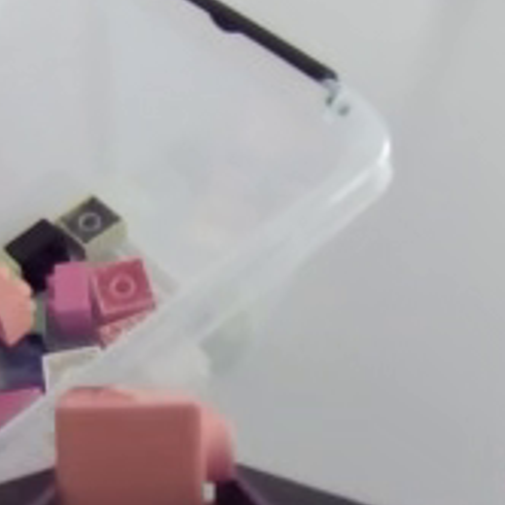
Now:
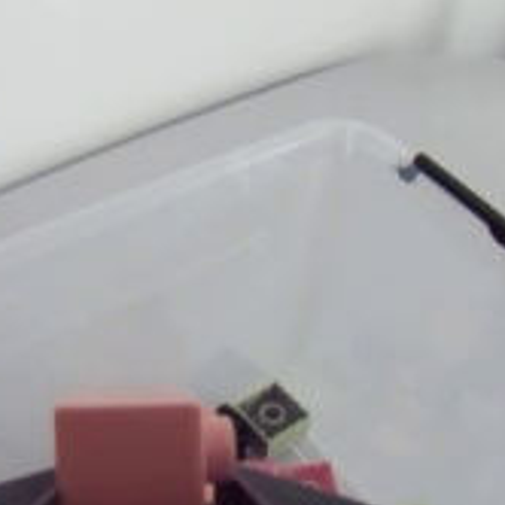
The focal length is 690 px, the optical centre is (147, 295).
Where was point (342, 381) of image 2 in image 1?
[156, 188]
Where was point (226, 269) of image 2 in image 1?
[2, 92]
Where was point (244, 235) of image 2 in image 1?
[11, 61]
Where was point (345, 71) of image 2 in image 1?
out of view
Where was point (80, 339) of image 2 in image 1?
out of view
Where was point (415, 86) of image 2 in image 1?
out of view
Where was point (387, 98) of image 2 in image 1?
out of view
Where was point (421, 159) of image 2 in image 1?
out of view
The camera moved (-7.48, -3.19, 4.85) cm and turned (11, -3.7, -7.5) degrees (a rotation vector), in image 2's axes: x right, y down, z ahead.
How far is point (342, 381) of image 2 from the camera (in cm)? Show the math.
Same point in image 1: (156, 188)
Lens distortion: too large to triangulate
Depth by eye: about 35.9 cm
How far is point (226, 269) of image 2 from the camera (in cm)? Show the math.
Same point in image 1: (2, 92)
Lens distortion: too large to triangulate
Depth by eye: about 29.6 cm
